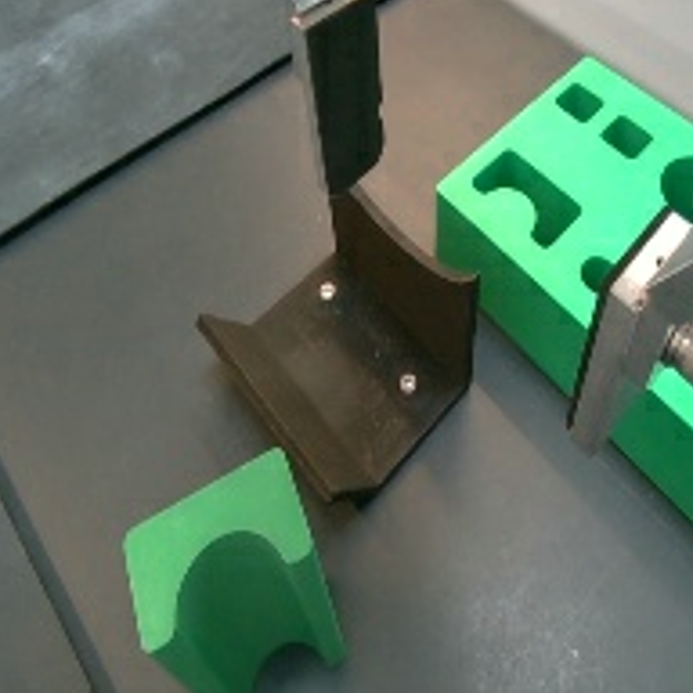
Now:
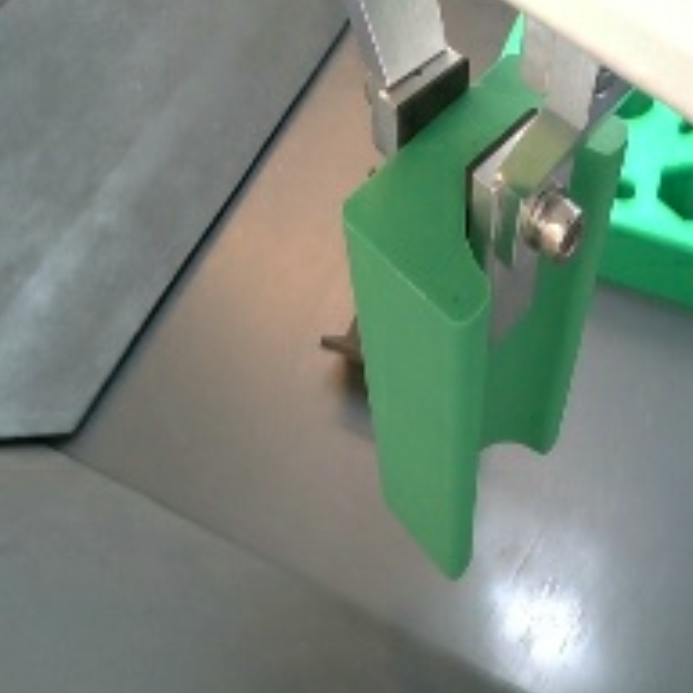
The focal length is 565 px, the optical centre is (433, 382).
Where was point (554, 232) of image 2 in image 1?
moved
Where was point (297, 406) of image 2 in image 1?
[165, 380]
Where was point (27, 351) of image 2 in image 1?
out of view
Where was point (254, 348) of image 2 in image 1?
[156, 285]
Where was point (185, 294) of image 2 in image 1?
[121, 187]
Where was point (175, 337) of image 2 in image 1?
[86, 229]
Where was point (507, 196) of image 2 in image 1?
moved
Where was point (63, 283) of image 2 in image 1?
out of view
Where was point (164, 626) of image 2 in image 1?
out of view
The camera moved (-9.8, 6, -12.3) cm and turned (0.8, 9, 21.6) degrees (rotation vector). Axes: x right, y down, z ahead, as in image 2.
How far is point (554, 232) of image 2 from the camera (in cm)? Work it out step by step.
Same point in image 1: it moved, so can't triangulate
Depth by eye ≈ 10.4 cm
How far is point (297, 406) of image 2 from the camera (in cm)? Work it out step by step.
Same point in image 1: (165, 380)
Lens distortion: small
Corrected for the turn = (165, 380) rotated by (-0.8, -9, -21.6) degrees = (70, 514)
Shift in x = 70 - 297 = -227 px
Pixels from centre = 70 - 433 = -363 px
Depth = (focal length * move right - pixels from centre * move ahead) / shift = (565 * (-9.8) - (-363) * (-12.3)) / (-227) = (-5537 - 4464.9) / (-227) = -10001.9 / (-227) = 44.1 cm
